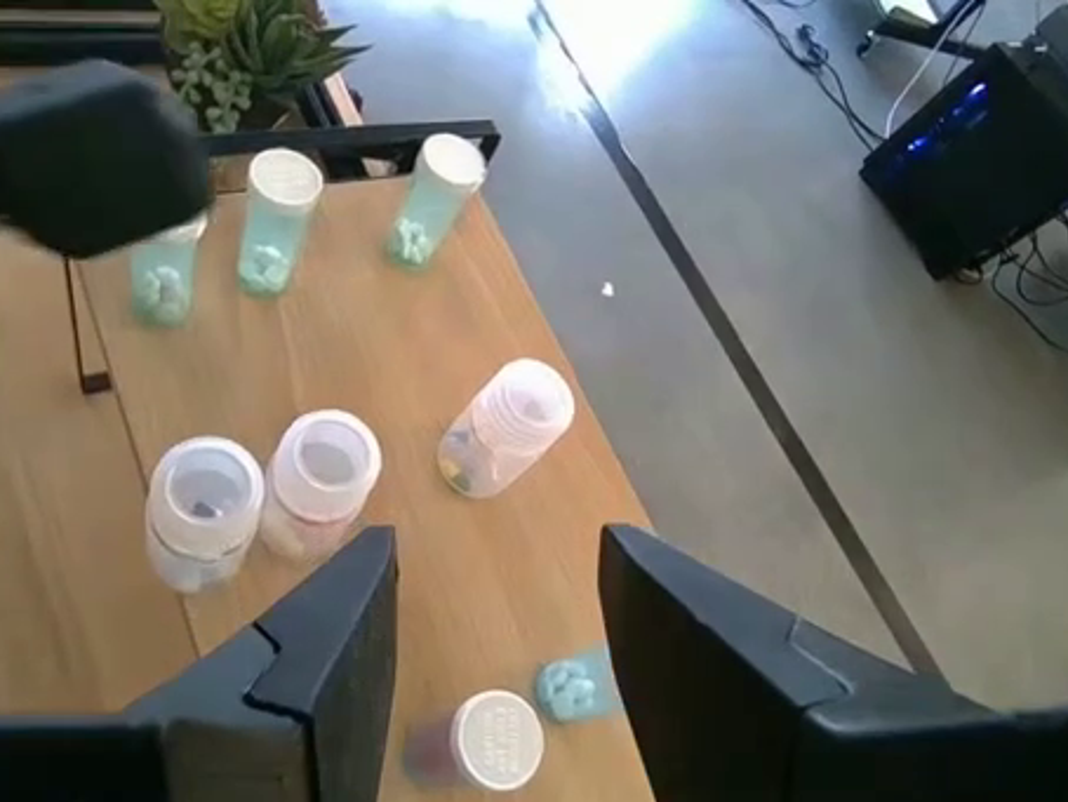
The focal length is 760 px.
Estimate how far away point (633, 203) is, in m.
2.046
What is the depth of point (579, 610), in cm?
31.1
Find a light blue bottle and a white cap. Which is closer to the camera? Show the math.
Light blue bottle: pixel (285, 179), depth ≈ 27.4 cm
White cap: pixel (495, 730), depth ≈ 21.2 cm
Compare the depths: 21.2 < 27.4
Closer to the camera: white cap
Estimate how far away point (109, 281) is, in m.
0.301
